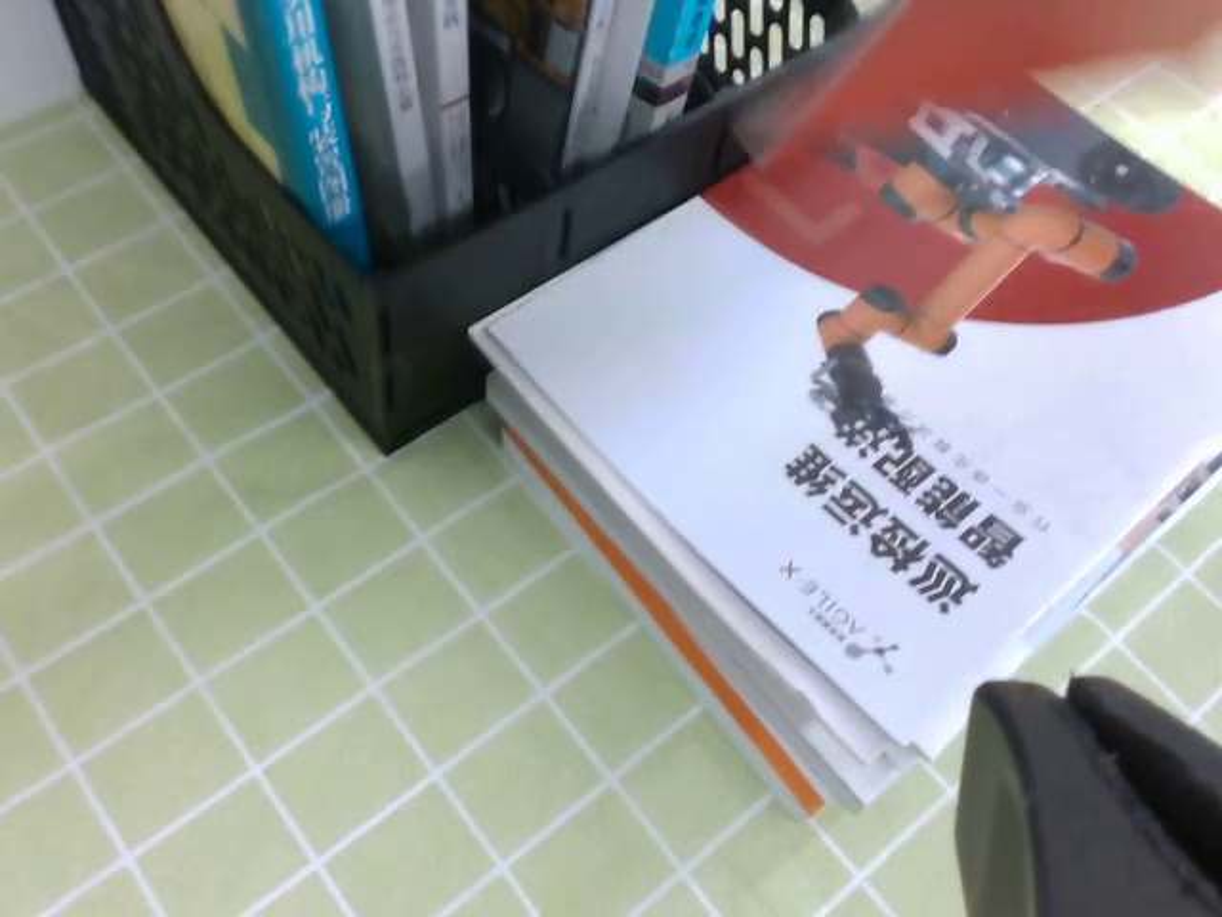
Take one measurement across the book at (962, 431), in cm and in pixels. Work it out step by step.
True size ≈ 22.7 cm
Endpoints: (742, 169), (1094, 589)
Apparent size = √((1094 − 742)² + (589 − 169)²) = 548 px
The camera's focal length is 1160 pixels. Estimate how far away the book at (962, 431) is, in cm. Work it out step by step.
Depth = focal length × true size ÷ apparent size = 1160 × 22.7 ÷ 548 = 48.1 cm
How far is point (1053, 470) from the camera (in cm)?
42.9
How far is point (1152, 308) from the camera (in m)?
0.474
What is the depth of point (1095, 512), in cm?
42.0
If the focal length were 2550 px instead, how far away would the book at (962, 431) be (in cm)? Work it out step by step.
Depth = focal length × true size ÷ apparent size = 2550 × 22.7 ÷ 548 = 105.6 cm
